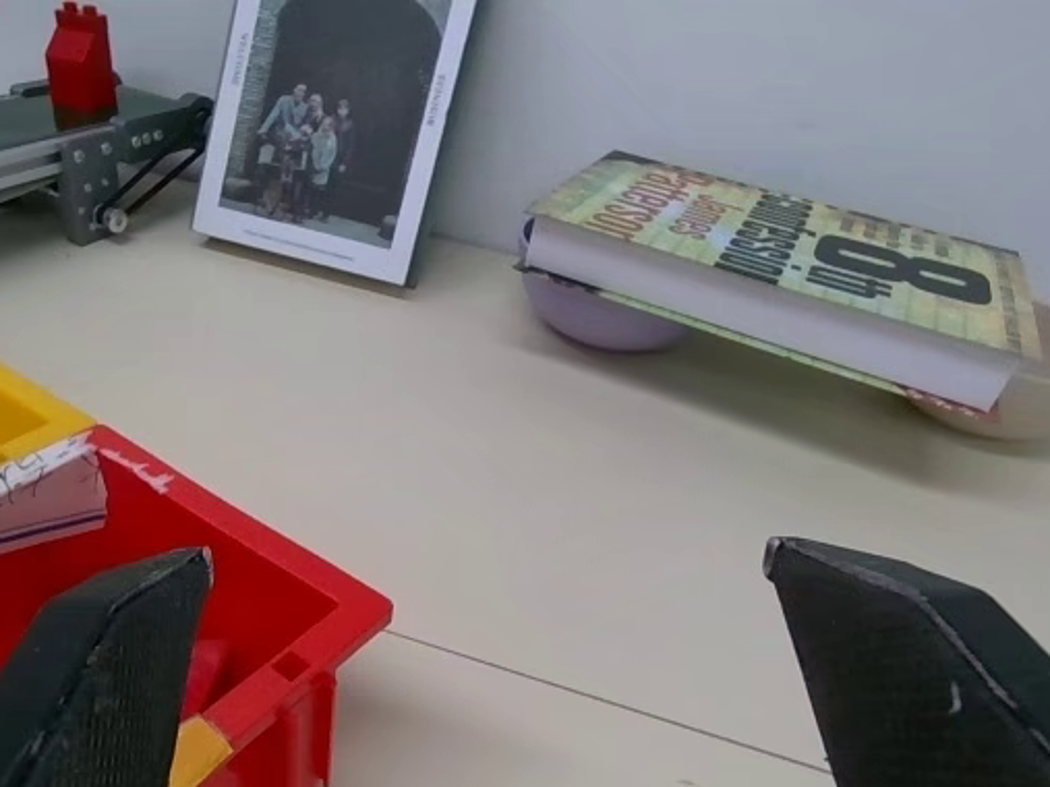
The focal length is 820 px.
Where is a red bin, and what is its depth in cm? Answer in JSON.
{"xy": [255, 624], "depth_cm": 24.1}
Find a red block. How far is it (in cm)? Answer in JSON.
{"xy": [77, 52], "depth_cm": 52.3}
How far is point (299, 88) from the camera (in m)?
0.550
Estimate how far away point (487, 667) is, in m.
0.305
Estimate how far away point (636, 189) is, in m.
0.500
